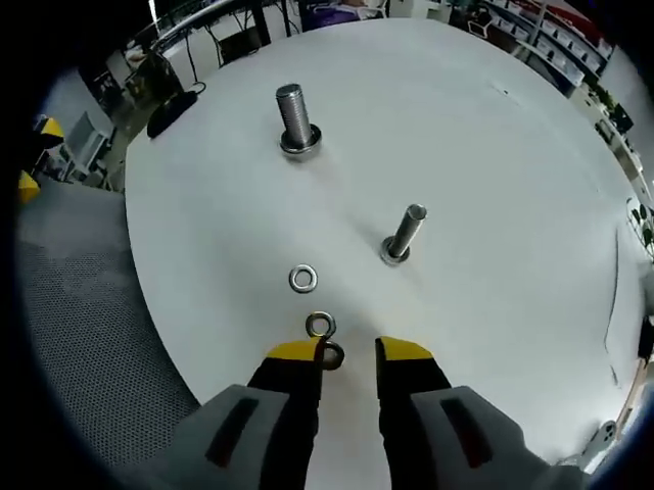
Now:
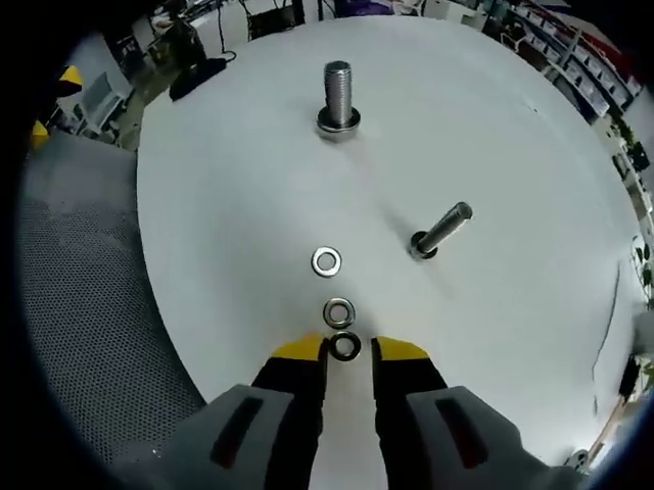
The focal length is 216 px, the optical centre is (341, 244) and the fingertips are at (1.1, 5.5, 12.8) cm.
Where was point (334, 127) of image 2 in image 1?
[297, 148]
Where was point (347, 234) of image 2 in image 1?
[321, 248]
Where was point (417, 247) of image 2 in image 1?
[389, 252]
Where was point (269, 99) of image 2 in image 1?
[237, 127]
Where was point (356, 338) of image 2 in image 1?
[338, 347]
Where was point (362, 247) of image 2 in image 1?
[335, 259]
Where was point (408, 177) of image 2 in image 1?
[373, 184]
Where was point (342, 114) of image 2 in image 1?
[302, 134]
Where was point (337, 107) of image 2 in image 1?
[296, 129]
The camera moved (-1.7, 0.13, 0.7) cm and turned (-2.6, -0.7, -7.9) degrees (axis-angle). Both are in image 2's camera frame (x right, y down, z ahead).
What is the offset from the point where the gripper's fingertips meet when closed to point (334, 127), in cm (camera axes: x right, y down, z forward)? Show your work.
In image 1: (297, 148)
Lens distortion: too large to triangulate
Depth by eye: about 15.1 cm
Right of the camera: about -0.6 cm
Down from the camera: about -9.2 cm
From the fingertips = (right, down, depth) - fingertips = (-0.6, -9.2, 15.1) - (1.1, 5.5, 12.8) = (-1.7, -14.7, 2.3) cm
Between the fingers? no
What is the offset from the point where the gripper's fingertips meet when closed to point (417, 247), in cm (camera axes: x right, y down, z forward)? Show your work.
In image 1: (389, 252)
Lens distortion: too large to triangulate
Depth by eye: about 13.3 cm
Right of the camera: about 4.9 cm
Down from the camera: about 0.2 cm
From the fingertips = (right, down, depth) - fingertips = (4.9, 0.2, 13.3) - (1.1, 5.5, 12.8) = (3.8, -5.3, 0.5) cm
Between the fingers? no
